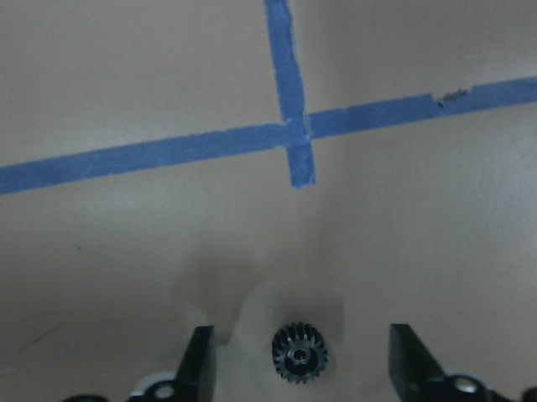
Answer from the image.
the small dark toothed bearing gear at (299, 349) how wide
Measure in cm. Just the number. 2.2
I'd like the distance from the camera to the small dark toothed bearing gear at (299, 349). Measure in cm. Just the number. 15.9
